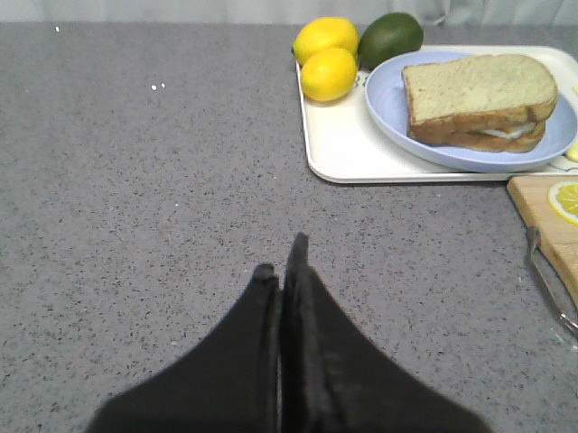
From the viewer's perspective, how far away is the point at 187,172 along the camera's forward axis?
44.7cm

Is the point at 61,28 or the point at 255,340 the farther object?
the point at 61,28

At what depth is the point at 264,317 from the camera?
0.09m

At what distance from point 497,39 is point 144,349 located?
0.66m

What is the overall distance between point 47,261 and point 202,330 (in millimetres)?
148

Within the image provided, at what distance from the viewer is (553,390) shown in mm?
299

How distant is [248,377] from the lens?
67 millimetres

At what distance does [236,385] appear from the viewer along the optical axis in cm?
6.4

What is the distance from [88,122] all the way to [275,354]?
48.6cm

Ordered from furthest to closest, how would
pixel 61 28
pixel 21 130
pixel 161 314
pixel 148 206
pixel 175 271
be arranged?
pixel 61 28
pixel 21 130
pixel 148 206
pixel 175 271
pixel 161 314

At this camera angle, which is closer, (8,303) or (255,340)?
(255,340)

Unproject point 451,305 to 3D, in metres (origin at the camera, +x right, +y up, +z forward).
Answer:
(0.125, -0.084, 0.344)

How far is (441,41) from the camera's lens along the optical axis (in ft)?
2.23

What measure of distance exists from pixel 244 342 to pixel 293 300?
0.03 metres

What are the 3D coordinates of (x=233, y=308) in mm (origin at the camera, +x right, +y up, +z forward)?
(-12, -24, 96)

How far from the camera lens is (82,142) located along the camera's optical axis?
47.6 cm

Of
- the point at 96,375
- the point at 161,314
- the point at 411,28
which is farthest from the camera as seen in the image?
the point at 411,28

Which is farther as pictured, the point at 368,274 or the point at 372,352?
the point at 368,274

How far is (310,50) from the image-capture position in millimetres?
547

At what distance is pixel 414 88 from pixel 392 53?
0.333ft

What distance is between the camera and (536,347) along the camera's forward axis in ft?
1.05

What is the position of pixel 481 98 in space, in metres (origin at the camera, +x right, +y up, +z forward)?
(0.192, 0.098, 0.445)

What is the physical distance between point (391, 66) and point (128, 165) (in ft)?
1.09
